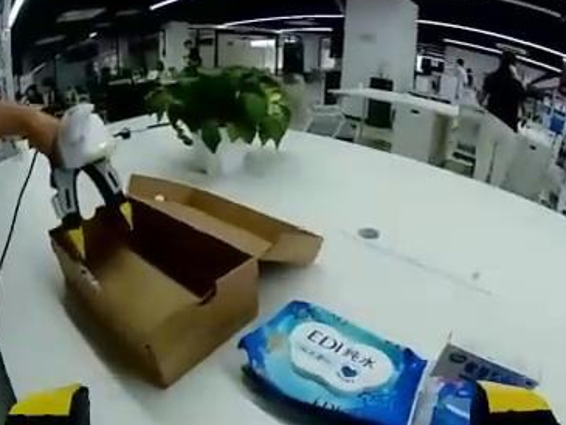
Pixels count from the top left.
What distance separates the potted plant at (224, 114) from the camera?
Roughly 739 millimetres.

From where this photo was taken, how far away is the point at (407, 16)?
The point at (407, 16) sits about 4444 millimetres away.

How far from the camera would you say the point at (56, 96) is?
The camera is 4618 millimetres from the point at (56, 96).

